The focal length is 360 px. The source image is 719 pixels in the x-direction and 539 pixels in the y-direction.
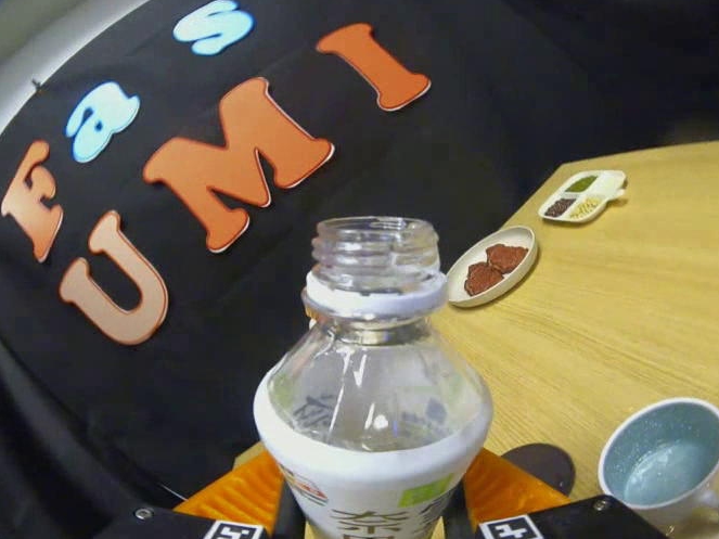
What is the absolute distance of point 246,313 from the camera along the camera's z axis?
0.71 m

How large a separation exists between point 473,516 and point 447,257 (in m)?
0.71

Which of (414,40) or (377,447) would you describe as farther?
(414,40)

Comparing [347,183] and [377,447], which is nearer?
[377,447]

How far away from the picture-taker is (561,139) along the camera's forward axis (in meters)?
0.78

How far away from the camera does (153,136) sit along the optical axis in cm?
65.9

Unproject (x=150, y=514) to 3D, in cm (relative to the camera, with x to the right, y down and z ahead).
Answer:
(-6.1, 7.7, 6.2)

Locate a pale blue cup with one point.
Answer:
(665, 459)

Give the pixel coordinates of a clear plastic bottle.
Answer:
(372, 403)

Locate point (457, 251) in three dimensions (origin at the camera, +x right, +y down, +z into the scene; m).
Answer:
(0.213, -0.048, 0.759)

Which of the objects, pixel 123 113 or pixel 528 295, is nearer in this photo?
pixel 528 295

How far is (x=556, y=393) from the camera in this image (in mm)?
289

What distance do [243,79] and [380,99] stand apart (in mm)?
320

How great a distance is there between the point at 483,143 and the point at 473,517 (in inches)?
33.41

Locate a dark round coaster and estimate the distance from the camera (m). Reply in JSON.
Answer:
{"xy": [543, 464], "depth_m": 0.225}

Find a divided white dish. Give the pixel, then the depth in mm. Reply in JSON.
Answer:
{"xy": [583, 194], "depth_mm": 553}

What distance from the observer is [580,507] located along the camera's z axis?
0.06 m

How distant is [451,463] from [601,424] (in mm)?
256

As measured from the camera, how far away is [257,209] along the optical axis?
0.70 m

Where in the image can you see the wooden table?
(697,296)

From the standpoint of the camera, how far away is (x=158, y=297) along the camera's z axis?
0.69 meters

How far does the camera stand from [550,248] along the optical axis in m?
0.52
